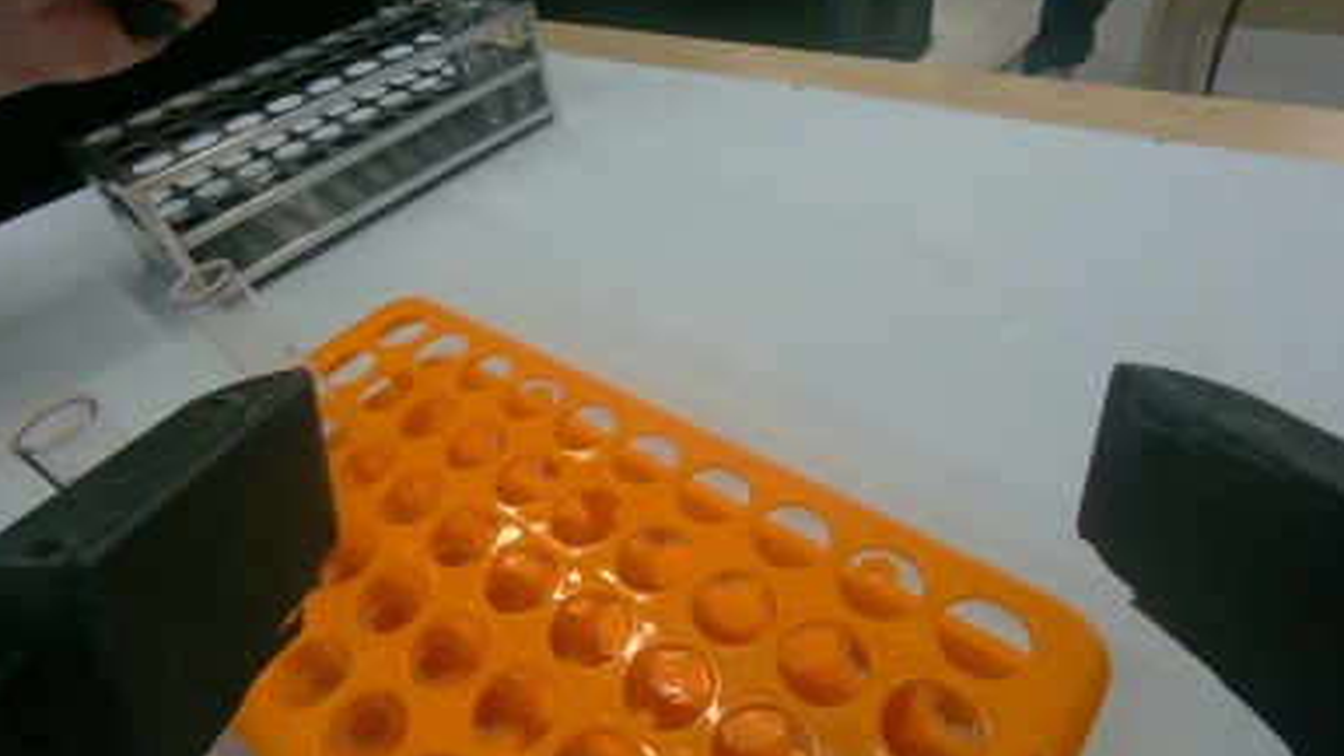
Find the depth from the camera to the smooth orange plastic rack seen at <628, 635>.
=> Maybe 0.165 meters.
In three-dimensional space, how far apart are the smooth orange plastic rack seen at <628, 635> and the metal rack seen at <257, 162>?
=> About 0.334 meters, straight-line.
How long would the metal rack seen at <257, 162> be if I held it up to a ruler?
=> Best guess, 0.248 meters.
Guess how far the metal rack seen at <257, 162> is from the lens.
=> Close to 0.379 meters.
